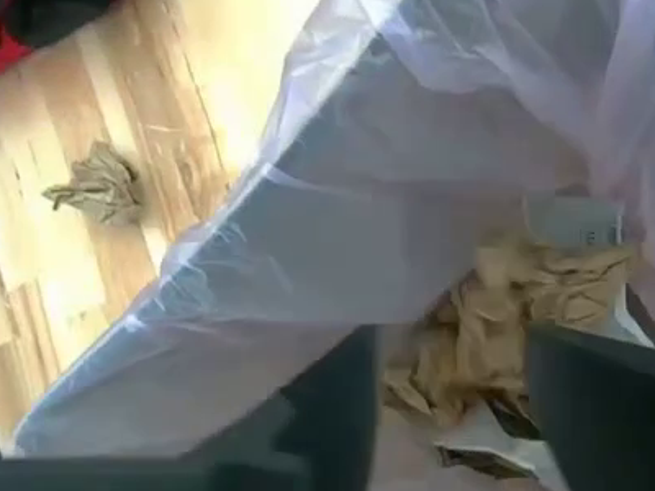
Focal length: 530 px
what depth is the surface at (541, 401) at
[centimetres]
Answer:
9.1 cm.
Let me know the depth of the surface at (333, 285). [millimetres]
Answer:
150 mm.
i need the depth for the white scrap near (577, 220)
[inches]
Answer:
7.4 in.
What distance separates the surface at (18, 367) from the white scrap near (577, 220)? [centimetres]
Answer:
43.2 cm.
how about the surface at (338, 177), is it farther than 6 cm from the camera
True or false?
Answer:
True.
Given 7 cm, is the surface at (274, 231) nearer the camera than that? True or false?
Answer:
False.
